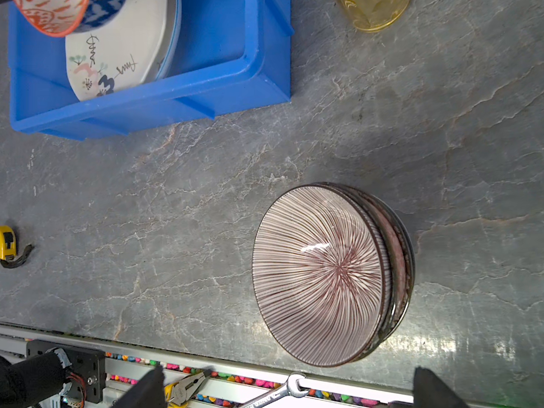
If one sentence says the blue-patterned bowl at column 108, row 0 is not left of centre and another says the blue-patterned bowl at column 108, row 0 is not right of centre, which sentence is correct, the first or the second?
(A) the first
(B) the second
(B) the second
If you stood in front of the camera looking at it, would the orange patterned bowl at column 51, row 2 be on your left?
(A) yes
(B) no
(B) no
